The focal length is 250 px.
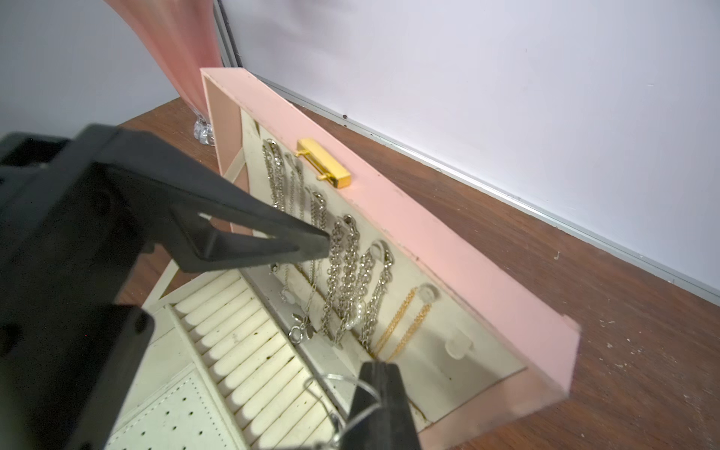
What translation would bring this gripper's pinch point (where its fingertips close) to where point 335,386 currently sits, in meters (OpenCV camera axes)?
(-0.029, 0.073, 0.112)

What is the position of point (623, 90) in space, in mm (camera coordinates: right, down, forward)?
(317, -159, 314)

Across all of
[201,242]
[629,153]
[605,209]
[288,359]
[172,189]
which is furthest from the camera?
[605,209]

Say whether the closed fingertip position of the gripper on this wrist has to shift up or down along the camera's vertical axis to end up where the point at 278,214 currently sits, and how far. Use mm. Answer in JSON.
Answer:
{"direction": "up", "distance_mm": 55}

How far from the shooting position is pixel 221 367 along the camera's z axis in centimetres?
21.5

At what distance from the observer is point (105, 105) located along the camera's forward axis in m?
0.489

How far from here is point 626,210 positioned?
0.387 m

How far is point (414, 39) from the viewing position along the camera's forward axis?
41.5cm

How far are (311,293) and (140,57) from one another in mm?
629

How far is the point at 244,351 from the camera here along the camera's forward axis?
22.4cm

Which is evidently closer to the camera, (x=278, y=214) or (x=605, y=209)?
(x=278, y=214)

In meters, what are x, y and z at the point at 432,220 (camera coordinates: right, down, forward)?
(0.027, -0.002, 0.108)

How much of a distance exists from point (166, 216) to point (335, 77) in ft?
1.738

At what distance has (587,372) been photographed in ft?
1.026

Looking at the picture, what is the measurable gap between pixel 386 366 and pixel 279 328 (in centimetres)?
17.2

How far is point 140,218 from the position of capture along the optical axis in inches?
4.02

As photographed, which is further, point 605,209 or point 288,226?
point 605,209

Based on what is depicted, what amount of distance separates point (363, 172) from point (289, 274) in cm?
13.7

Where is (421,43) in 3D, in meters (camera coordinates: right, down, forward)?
(0.085, -0.279, 0.413)

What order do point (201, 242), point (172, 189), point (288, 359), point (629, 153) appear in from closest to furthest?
point (172, 189) → point (201, 242) → point (288, 359) → point (629, 153)

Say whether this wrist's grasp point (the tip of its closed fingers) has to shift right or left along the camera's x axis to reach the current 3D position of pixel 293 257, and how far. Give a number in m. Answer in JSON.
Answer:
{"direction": "left", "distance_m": 0.038}

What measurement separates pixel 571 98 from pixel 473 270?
39.1 centimetres

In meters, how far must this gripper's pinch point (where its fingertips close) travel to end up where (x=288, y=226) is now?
0.064

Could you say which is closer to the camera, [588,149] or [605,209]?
[588,149]

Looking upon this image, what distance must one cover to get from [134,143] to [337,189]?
0.076 metres

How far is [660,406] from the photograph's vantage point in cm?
29.9

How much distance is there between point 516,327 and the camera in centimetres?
8.4
